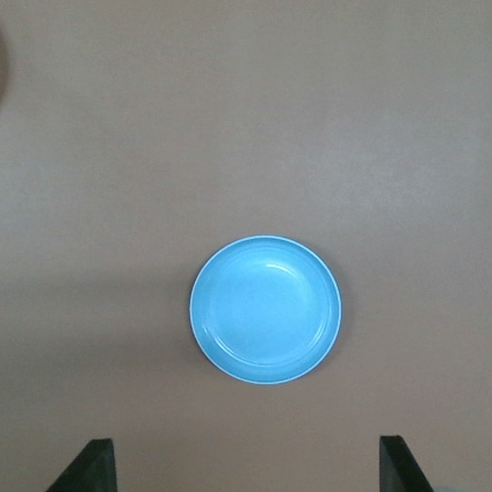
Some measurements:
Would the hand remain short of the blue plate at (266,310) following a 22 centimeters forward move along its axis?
yes

